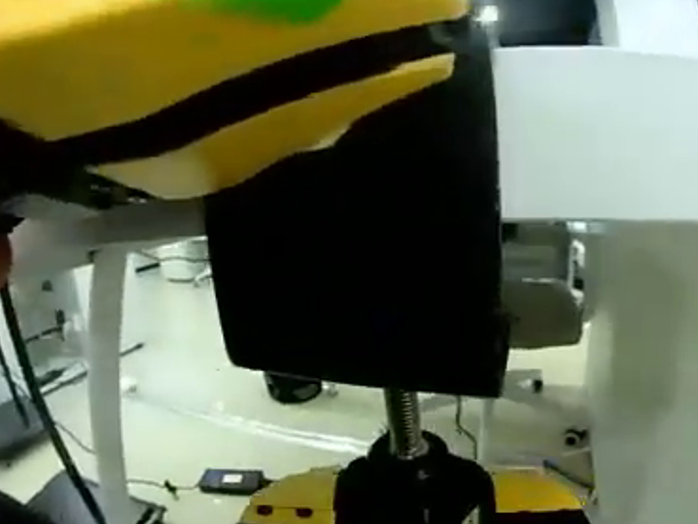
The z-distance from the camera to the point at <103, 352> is 531 millimeters.
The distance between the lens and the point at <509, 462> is 913 millimeters.
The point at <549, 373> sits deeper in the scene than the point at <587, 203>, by 1306 millimeters.
